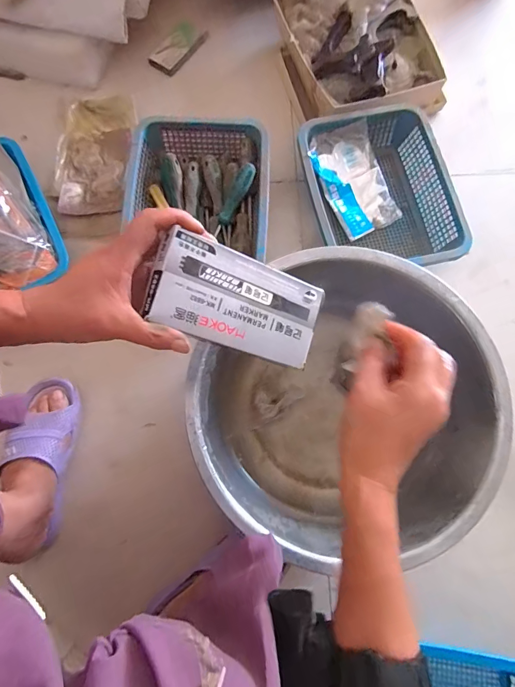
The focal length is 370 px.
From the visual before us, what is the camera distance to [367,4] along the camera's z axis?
2.188 ft

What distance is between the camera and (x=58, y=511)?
0.514m

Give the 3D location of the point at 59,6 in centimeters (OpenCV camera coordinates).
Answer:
(-33.0, -56.2, 61.9)

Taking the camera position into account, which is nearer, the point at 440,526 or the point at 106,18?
the point at 440,526

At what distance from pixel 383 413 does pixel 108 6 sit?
783mm

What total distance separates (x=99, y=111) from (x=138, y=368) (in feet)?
1.585

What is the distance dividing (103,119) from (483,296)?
749 mm

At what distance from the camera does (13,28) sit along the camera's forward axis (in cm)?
65.3

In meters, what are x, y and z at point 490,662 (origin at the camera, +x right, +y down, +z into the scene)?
(0.282, 0.384, 0.447)

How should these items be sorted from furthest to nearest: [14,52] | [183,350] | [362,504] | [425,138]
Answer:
[14,52], [425,138], [183,350], [362,504]

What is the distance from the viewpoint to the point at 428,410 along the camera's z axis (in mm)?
264

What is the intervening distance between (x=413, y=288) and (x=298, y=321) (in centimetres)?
24.3

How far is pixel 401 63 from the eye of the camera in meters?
0.661

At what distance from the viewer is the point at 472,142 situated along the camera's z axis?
70.6cm

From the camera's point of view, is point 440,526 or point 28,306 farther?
point 440,526

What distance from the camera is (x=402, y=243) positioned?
25.25 inches

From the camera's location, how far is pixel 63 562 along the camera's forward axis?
519 millimetres

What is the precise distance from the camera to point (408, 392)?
0.267 m

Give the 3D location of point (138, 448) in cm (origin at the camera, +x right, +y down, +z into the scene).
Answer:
(-18.2, 16.0, 56.7)

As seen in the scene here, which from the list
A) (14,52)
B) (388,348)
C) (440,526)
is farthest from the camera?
(14,52)

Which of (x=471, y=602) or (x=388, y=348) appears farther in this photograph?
(x=471, y=602)

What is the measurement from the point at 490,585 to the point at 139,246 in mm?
642

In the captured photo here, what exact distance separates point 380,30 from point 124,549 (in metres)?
0.973
